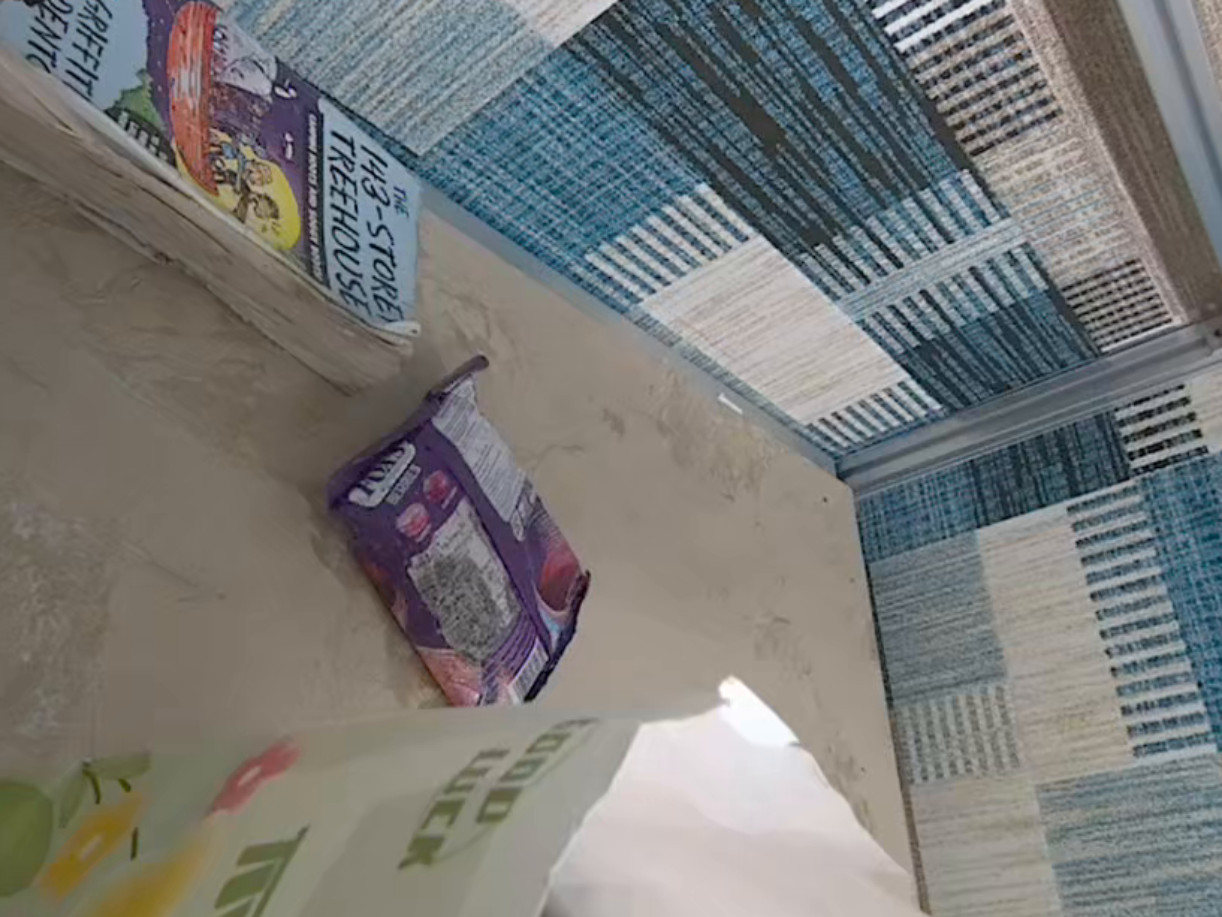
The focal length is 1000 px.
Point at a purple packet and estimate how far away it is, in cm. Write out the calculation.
Position in the image: (464, 552)
Edge pixels: (403, 425), (545, 680)
Apparent span = √((545 - 403)² + (680 - 425)²) = 292 px
Actual span ≈ 13.8 cm
Distance from the camera = focal length × actual span / apparent span = 1000 × 13.8 / 292 = 47.3 cm
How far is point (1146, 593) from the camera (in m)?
0.832
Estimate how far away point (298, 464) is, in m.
0.449
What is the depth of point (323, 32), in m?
0.523
